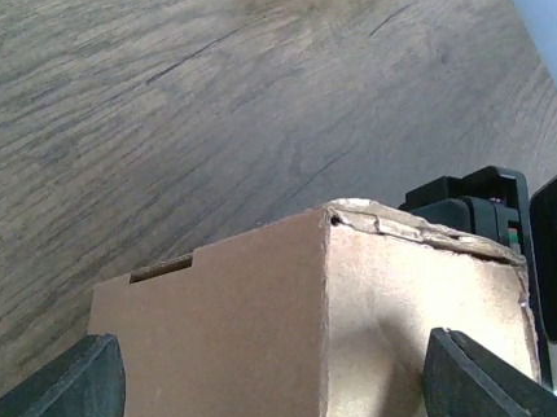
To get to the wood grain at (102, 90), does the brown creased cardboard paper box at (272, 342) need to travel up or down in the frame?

up

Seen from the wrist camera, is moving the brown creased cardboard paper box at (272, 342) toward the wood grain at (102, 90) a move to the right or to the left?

left

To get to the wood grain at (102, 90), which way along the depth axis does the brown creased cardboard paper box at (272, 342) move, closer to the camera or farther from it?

farther

